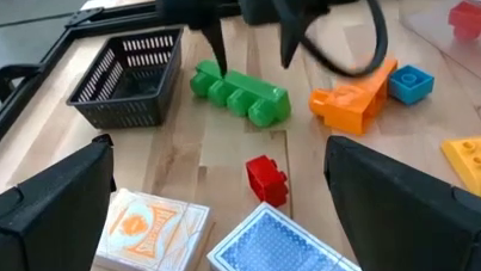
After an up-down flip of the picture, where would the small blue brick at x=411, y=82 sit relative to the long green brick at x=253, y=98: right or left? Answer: right
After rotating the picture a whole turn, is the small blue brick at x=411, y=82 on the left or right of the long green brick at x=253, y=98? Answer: right
